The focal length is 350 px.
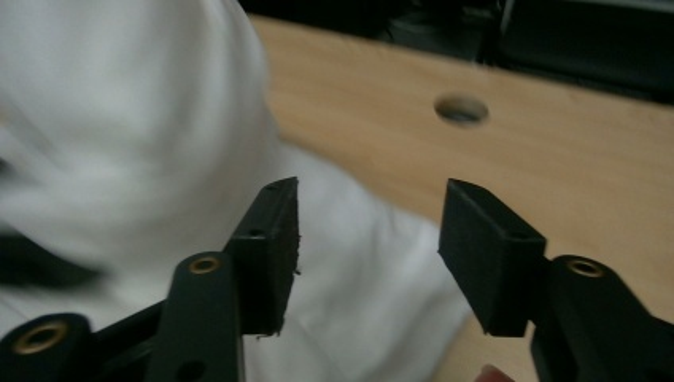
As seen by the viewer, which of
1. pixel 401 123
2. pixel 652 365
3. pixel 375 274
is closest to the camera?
pixel 652 365

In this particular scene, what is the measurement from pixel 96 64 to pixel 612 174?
345 mm

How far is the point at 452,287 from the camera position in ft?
0.701

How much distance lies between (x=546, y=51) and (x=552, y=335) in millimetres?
853

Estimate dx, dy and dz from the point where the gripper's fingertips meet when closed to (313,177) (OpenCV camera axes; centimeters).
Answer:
(-2.7, -1.7, 17.2)

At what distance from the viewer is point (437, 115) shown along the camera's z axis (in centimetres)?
34.1

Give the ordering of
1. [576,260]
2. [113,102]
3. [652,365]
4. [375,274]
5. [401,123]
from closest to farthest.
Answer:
[652,365] → [576,260] → [113,102] → [375,274] → [401,123]

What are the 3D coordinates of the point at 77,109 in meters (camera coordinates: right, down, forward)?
(-0.105, -0.033, 0.139)

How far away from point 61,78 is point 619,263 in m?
0.316

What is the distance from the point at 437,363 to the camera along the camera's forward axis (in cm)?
18.5

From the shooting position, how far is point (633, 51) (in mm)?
715

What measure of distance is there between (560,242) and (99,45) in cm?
28.0

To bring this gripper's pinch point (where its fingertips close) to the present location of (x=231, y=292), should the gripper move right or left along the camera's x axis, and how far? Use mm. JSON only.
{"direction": "left", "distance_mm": 27}

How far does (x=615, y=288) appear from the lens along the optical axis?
0.196 feet

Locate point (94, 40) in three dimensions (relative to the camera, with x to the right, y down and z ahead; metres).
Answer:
(-0.098, -0.061, 0.140)

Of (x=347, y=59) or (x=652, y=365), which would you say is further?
(x=347, y=59)

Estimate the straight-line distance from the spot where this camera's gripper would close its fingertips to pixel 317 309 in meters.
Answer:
0.119

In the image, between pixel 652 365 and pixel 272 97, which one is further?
pixel 272 97

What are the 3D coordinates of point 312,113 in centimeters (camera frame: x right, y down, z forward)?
(-2.5, -7.9, 35.4)

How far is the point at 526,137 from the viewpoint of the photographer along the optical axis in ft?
1.011

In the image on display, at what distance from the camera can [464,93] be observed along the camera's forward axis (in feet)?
1.195

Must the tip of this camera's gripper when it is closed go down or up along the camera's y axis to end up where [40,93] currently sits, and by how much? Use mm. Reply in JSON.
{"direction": "up", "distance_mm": 46}

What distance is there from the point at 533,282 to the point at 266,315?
0.056m

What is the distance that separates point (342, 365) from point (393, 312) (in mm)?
42

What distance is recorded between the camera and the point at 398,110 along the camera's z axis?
0.350m

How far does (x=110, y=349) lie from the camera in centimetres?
6.1

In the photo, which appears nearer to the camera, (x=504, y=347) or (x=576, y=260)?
(x=576, y=260)
